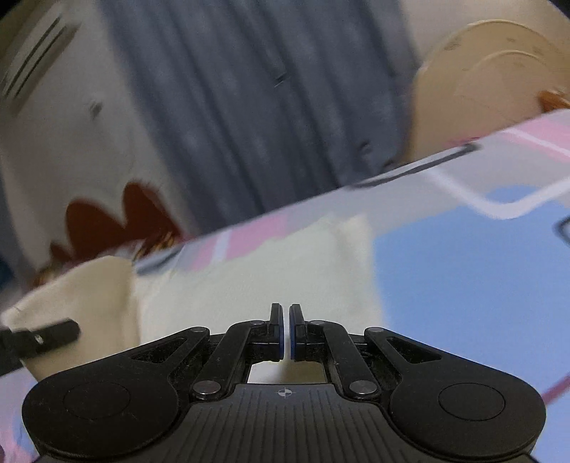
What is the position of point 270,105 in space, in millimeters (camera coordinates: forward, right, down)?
(1063, -63, -618)

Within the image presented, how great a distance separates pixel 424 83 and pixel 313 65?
0.523 metres

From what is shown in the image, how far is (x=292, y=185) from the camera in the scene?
1238 mm

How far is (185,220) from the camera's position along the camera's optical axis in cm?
137.6

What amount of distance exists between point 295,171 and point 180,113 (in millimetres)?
609

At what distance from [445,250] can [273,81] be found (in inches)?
43.11

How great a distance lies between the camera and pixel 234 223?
4.279 ft

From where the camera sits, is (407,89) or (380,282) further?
(407,89)

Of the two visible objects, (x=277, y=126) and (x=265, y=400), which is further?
(x=277, y=126)

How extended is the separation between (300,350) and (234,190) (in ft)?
3.912

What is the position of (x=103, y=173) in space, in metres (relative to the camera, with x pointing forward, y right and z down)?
(1.275, -1.072, -0.428)

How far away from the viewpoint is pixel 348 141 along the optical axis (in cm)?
105.6

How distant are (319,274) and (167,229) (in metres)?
1.334

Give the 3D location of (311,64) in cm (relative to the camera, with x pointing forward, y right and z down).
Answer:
(91.0, 11.4, -74.8)

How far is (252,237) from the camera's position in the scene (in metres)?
0.373

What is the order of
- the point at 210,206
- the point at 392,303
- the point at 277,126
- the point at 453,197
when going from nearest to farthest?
the point at 392,303 → the point at 453,197 → the point at 277,126 → the point at 210,206

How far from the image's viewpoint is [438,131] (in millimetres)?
1033

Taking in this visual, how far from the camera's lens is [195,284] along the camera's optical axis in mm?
320

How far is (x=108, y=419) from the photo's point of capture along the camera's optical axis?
37 mm

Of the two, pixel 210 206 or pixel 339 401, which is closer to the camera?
pixel 339 401

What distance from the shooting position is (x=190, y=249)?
433mm

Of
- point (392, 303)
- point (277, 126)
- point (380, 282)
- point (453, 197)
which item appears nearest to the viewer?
point (392, 303)

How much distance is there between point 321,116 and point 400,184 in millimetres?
843
